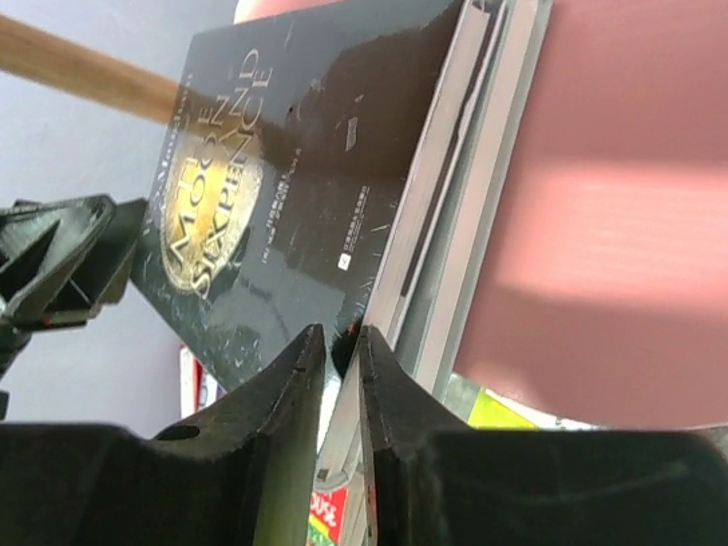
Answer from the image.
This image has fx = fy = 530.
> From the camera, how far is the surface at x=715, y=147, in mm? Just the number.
121
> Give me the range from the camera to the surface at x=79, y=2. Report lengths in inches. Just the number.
22.6
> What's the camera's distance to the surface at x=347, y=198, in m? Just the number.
0.155
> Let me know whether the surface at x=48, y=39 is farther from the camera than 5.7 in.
Yes
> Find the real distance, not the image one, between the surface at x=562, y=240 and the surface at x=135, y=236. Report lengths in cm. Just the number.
25.5
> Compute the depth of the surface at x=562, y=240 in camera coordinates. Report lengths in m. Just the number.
0.147
